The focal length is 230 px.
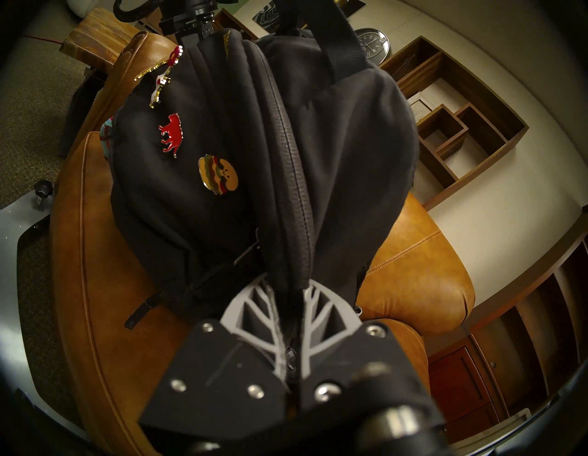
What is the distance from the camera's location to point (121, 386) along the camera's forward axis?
18.9 cm

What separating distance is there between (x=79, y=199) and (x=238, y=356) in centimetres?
37.2

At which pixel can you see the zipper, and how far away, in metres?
[296,178], 0.096 metres

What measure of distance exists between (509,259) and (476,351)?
72.7cm

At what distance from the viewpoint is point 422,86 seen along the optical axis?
1672 millimetres

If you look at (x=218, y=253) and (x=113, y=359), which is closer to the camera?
(x=218, y=253)

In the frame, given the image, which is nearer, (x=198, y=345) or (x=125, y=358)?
(x=198, y=345)

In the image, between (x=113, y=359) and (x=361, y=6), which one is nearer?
(x=113, y=359)

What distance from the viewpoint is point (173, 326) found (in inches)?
9.91

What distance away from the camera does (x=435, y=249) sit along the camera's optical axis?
669 mm

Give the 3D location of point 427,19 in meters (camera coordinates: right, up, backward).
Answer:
(1.351, 2.013, -1.706)

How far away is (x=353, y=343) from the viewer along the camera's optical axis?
0.067 m

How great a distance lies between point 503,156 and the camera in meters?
1.361

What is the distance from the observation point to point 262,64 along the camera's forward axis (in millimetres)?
105

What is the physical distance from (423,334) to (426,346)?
0.774 metres

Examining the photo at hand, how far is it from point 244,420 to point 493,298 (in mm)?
1854

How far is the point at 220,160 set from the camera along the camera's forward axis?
0.410ft

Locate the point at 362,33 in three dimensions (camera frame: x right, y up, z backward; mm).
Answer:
(729, 1936, -1985)
